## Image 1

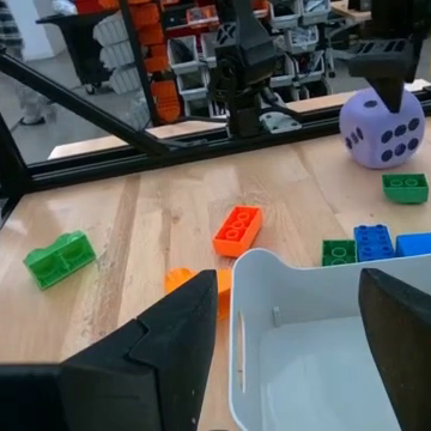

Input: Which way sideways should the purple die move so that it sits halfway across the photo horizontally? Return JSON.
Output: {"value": "left"}
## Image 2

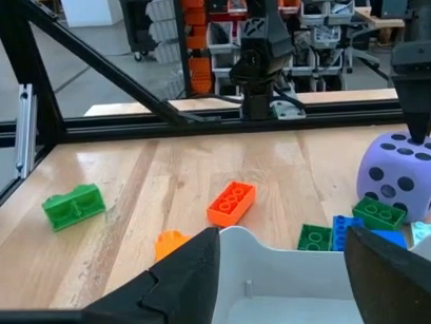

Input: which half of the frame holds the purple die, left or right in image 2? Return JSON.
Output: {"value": "right"}
